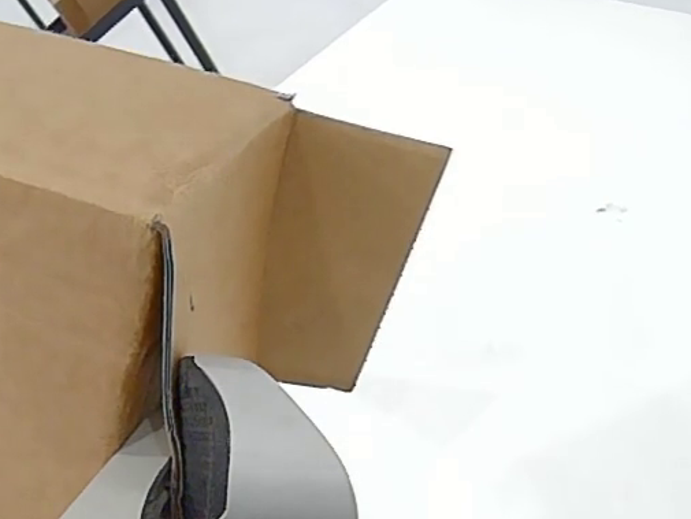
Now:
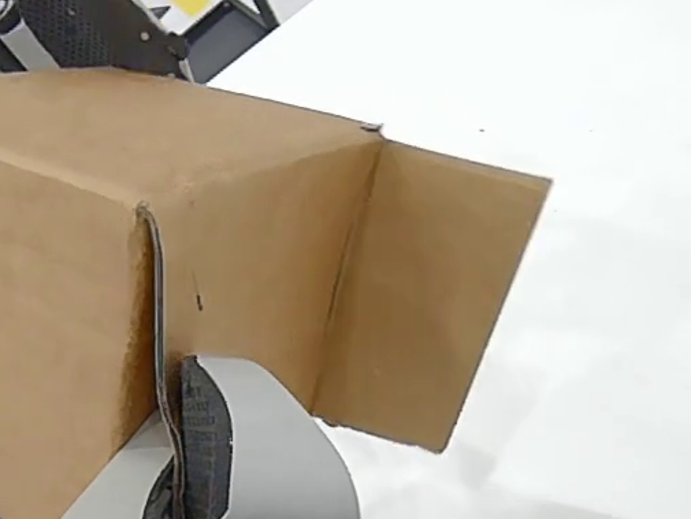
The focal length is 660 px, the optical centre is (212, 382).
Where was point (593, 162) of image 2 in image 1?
[511, 222]
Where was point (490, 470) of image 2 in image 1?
[431, 499]
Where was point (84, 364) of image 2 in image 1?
moved
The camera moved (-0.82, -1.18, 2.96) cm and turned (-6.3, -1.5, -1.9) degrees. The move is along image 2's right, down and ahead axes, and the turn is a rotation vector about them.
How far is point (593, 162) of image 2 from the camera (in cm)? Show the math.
Same point in image 1: (511, 222)
Lens distortion: too large to triangulate
Estimated depth ≈ 30.9 cm
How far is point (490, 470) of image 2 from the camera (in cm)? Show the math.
Same point in image 1: (431, 499)
Lens distortion: small
Corrected for the turn = (431, 499) rotated by (6.3, 1.5, 1.9) degrees = (444, 433)
Shift in x = 444 - 490 = -46 px
Pixels from centre = 444 - 212 = 232 px
Depth = (focal length * move right - pixels from centre * move ahead) / shift = (660 * (-0.82) - 232 * 2.96) / (-46) = (-541.2 - 686.72) / (-46) = -1227.92 / (-46) = 26.7 cm
